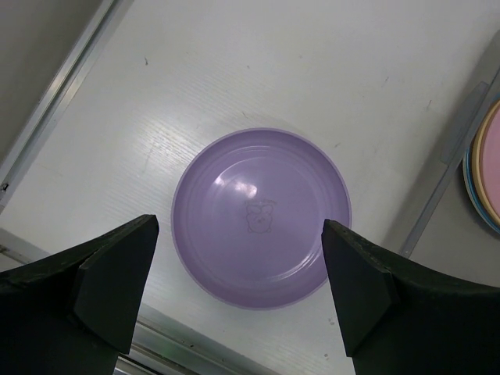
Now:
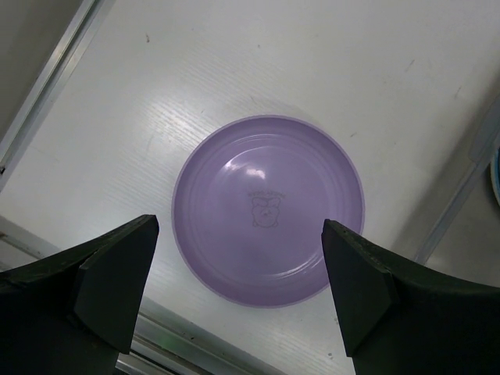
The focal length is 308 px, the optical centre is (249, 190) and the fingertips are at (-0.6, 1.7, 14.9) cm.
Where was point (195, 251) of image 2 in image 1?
[193, 256]
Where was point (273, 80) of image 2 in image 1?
[263, 97]
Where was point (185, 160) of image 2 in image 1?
[183, 172]
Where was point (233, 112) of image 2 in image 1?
[226, 126]
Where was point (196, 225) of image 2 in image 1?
[194, 232]
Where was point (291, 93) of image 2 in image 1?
[279, 108]
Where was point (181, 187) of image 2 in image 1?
[180, 196]
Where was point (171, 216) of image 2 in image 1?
[170, 224]
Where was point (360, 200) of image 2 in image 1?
[347, 205]
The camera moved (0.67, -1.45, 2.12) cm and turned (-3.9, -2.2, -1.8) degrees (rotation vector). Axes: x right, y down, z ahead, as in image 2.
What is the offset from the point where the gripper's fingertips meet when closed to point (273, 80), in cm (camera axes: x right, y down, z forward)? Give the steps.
In image 1: (263, 97)
Lens distortion: small
With the camera's turn undone = (263, 97) rotated by (3.9, 2.2, 1.8) degrees = (279, 74)
Disparity in x = 279 - 273 = 6 px, too small to triangulate
Depth ~ 32.9 cm
Right of the camera = (x - centre x) * depth / focal length = (273 - 249) * 32.9 / 308 = 2.6 cm
Down from the camera = (y - centre y) * depth / focal length = (80 - 190) * 32.9 / 308 = -11.8 cm
From the fingertips = (right, down, depth) - fingertips = (2.6, -11.8, 32.9) - (-0.6, 1.7, 14.9) = (3.2, -13.5, 18.0) cm
Between the fingers? no
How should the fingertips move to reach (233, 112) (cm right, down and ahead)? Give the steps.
In image 1: (226, 126)
Lens distortion: small
With the camera's turn undone = (226, 126) rotated by (3.9, 2.2, 1.8) degrees = (240, 103)
Disparity in y = 103 - 112 = -9 px, too small to triangulate
Depth ~ 32.8 cm
Right of the camera = (x - centre x) * depth / focal length = (233 - 249) * 32.8 / 308 = -1.7 cm
Down from the camera = (y - centre y) * depth / focal length = (112 - 190) * 32.8 / 308 = -8.3 cm
From the fingertips = (right, down, depth) - fingertips = (-1.7, -8.3, 32.8) - (-0.6, 1.7, 14.9) = (-1.1, -10.0, 17.9) cm
Between the fingers? no
